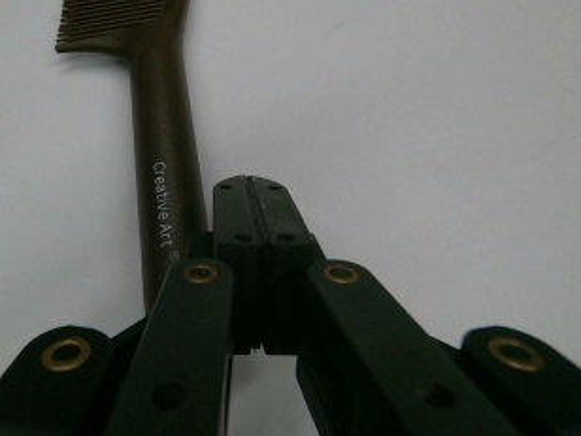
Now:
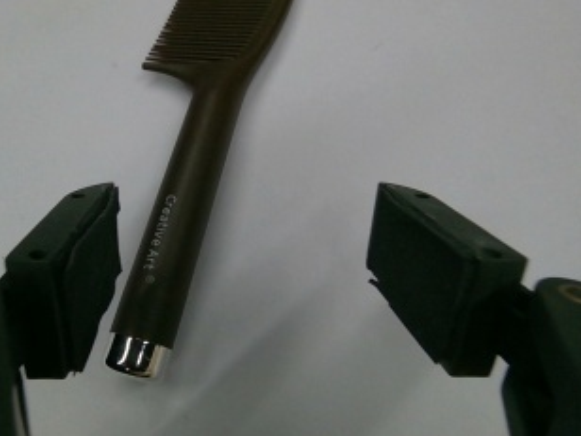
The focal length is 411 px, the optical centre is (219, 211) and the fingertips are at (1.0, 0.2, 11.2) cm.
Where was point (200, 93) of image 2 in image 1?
[140, 55]
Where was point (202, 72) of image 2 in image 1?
[130, 38]
